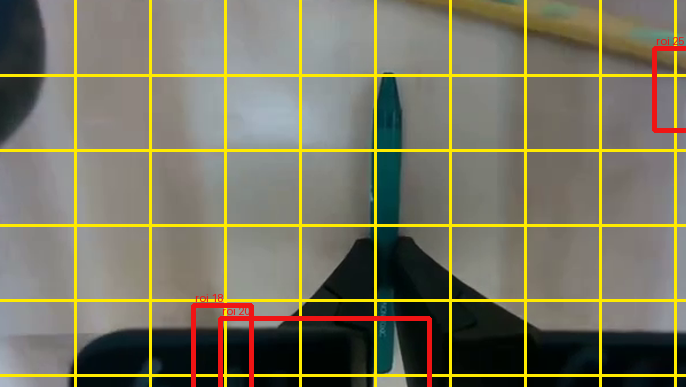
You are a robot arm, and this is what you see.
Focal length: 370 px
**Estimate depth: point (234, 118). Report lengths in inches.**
4.1 in

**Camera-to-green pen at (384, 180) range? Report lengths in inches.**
3.8 in

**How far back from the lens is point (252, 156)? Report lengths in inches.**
4.2 in

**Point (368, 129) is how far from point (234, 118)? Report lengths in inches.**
1.5 in

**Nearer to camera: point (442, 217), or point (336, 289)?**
point (336, 289)

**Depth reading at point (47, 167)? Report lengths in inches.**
4.5 in

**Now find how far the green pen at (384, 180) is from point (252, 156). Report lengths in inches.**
1.5 in

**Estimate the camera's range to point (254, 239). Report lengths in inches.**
4.4 in

